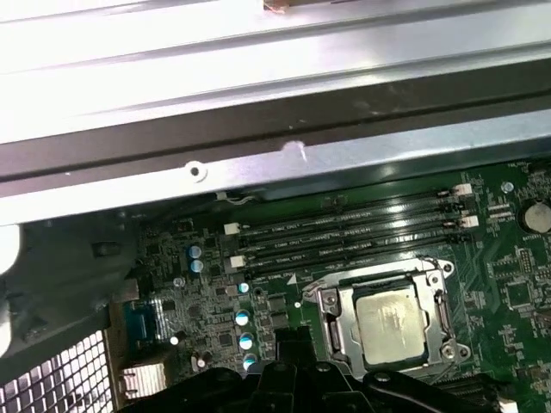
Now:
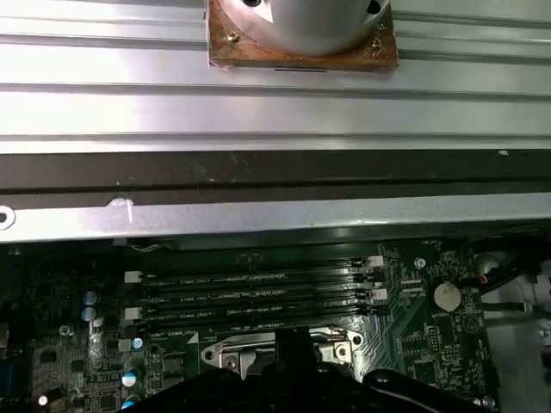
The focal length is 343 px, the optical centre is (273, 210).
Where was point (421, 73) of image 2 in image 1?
out of view
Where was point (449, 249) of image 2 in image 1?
[539, 169]
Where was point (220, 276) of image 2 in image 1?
[309, 220]
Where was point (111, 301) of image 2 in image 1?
[212, 253]
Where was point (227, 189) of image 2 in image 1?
[387, 121]
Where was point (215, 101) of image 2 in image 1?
[275, 48]
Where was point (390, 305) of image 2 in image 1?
[479, 231]
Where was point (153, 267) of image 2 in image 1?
[245, 218]
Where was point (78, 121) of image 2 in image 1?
[148, 89]
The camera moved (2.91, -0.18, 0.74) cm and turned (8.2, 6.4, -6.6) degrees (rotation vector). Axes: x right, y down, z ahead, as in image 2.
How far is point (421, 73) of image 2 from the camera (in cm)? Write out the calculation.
Match in image 1: out of view, so can't triangulate
Depth by eye ≈ 29.6 cm
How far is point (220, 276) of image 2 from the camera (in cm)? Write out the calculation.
Match in image 1: (309, 220)
Lens distortion: small
With the camera's turn undone = (309, 220) rotated by (-8.2, -6.4, 6.6) degrees = (267, 271)
Shift in x = 267 - 220 = 47 px
Pixels from centre = 267 - 273 = -6 px
Depth = (focal length * move right - pixels from centre * move ahead) / shift = (343 * 2.91 - (-6) * 0.74) / 47 = (998.13 - (-4.44)) / 47 = 1002.57 / 47 = 21.3 cm
